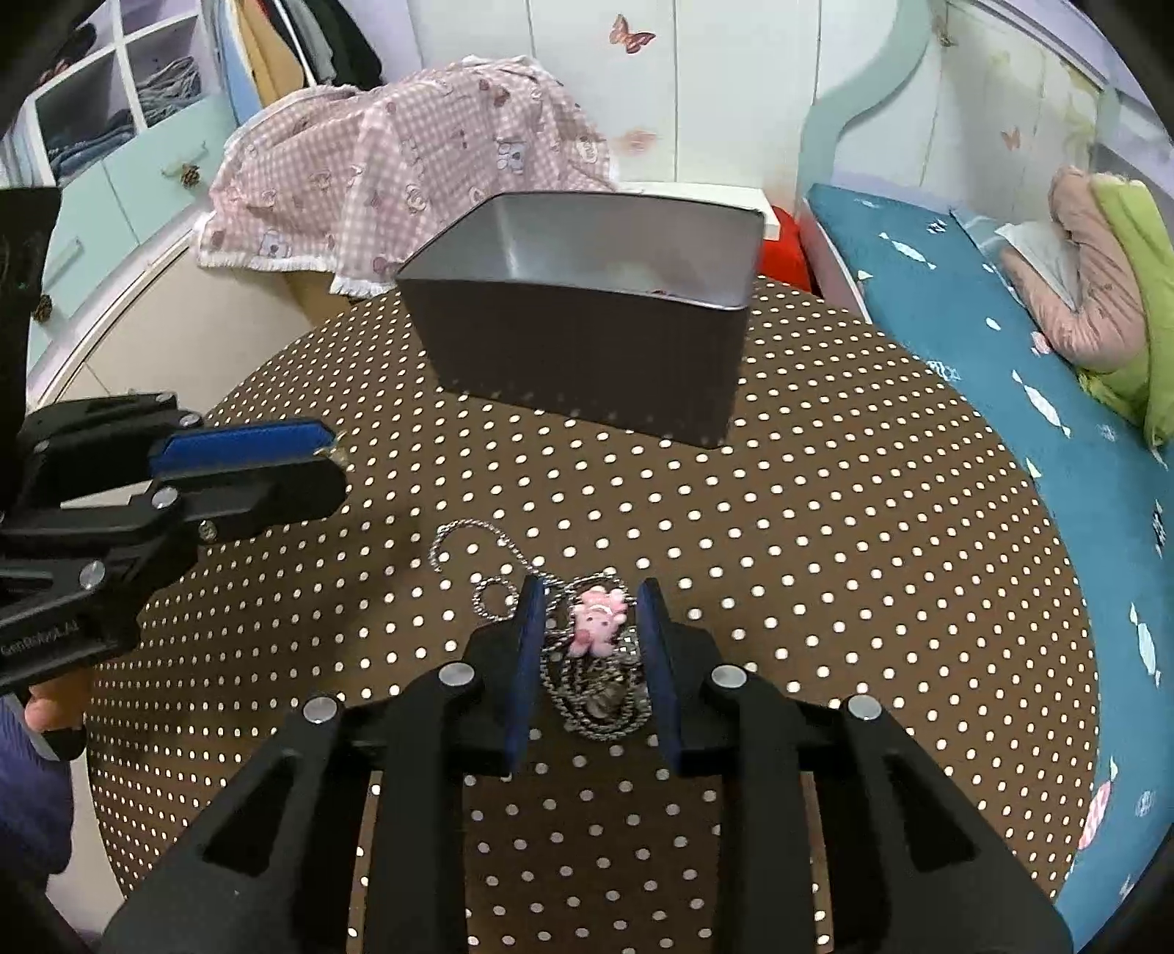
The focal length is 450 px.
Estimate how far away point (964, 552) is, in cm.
13.9
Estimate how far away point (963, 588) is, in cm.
13.0
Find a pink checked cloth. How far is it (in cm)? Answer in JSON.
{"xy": [340, 180], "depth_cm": 58.1}
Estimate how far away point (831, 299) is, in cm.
89.8
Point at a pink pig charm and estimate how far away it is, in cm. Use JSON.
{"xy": [596, 614], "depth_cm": 13.9}
